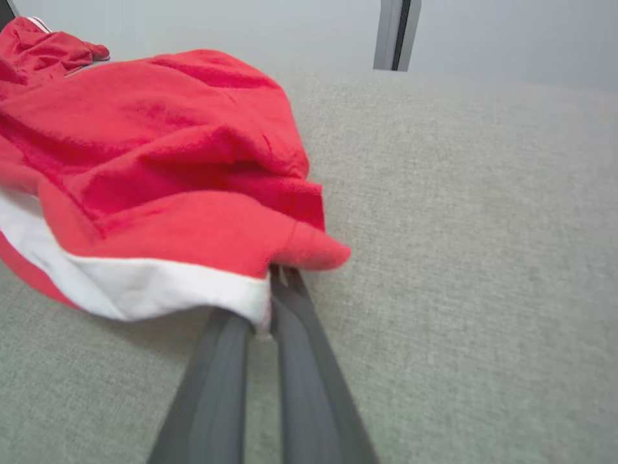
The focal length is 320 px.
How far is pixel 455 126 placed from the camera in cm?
24.6

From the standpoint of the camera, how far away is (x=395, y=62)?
617 mm

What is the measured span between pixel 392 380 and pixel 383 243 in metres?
0.07

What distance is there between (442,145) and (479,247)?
9.0 centimetres

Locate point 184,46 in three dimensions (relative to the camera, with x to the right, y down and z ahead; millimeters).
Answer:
(-281, -423, 680)

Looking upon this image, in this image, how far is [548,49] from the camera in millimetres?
530

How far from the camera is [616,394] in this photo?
0.12m

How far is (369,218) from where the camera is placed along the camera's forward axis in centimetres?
17.8

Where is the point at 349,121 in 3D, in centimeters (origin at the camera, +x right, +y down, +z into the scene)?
(3.1, -8.6, 25.1)

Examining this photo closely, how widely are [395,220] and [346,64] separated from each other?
0.55 metres

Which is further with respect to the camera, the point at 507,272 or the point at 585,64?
the point at 585,64

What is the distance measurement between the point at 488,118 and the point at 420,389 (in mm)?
219

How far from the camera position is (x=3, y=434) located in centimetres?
11.1

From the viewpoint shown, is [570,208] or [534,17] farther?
[534,17]

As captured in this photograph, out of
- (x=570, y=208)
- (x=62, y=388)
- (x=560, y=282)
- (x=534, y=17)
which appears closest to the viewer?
(x=62, y=388)

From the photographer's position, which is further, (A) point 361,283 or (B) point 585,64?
(B) point 585,64

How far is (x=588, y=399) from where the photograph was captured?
4.78 inches

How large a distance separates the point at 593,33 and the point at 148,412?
724 mm

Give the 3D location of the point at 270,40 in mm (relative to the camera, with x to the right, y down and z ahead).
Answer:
(-77, -390, 632)

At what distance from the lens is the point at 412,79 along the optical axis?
0.33m

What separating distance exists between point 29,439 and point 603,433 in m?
0.21

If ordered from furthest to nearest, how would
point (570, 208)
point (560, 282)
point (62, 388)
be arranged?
point (570, 208) → point (560, 282) → point (62, 388)

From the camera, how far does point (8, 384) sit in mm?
122
